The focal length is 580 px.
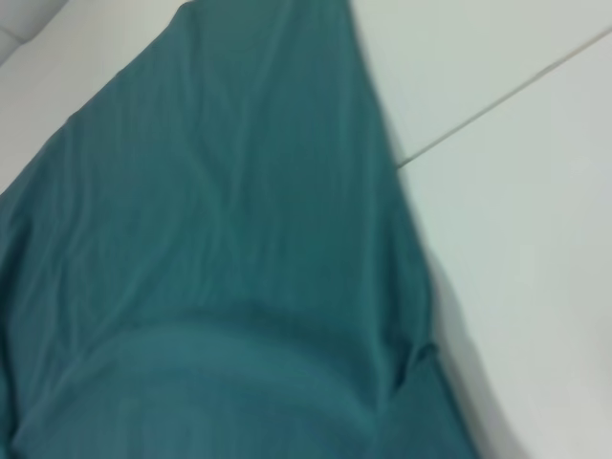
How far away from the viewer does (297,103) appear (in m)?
0.42

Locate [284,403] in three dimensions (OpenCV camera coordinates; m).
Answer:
(-0.015, 0.096, 0.328)

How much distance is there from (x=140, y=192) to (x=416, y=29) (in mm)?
273

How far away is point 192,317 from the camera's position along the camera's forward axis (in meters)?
0.41

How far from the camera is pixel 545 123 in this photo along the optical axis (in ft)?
0.97

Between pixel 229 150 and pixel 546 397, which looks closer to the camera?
pixel 546 397

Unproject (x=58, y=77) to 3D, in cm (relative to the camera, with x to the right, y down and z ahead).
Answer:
(-31.3, -19.1, 72.4)

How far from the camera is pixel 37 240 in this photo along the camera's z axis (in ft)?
1.96

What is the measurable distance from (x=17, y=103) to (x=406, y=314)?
0.69 meters

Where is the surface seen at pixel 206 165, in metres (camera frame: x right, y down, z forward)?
(-0.084, -0.053, 0.462)

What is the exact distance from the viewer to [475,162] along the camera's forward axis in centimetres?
31.3

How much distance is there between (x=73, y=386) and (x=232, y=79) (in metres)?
0.28

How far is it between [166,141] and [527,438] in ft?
1.25

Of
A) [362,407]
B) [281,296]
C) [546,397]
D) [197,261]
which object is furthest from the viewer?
[197,261]

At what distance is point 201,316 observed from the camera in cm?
40.0

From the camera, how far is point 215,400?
0.36 metres

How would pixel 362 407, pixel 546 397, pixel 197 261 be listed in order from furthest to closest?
1. pixel 197 261
2. pixel 362 407
3. pixel 546 397

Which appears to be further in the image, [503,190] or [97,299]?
[97,299]

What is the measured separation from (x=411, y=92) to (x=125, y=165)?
299mm

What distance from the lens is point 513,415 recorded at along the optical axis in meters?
0.26

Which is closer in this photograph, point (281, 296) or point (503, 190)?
point (503, 190)

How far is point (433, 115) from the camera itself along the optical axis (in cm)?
34.2

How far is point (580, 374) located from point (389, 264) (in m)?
0.11
